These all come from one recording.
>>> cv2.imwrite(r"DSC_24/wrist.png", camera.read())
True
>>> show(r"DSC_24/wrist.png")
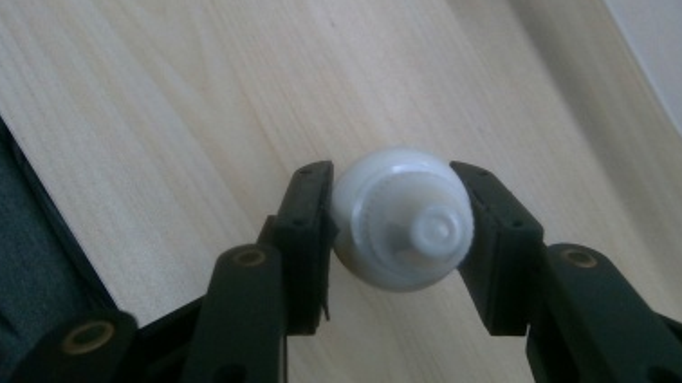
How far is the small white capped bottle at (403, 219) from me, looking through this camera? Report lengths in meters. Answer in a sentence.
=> The camera is 0.073 m from the small white capped bottle at (403, 219).
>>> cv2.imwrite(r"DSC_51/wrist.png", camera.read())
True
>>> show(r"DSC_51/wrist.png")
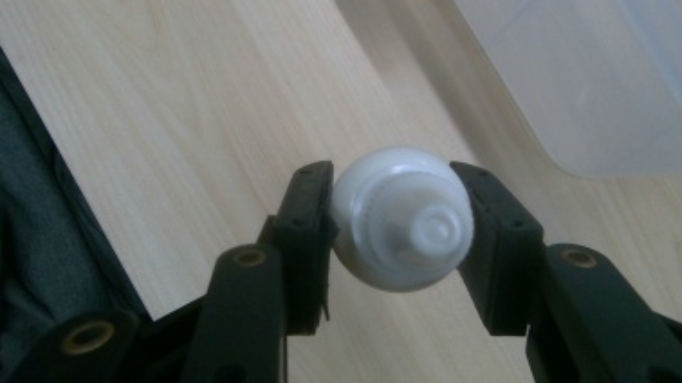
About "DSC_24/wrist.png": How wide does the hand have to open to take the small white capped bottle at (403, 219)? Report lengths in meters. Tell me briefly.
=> Just about 0.028 m.
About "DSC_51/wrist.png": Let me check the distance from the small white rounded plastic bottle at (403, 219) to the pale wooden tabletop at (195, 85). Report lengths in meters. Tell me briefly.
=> Looks like 0.158 m.
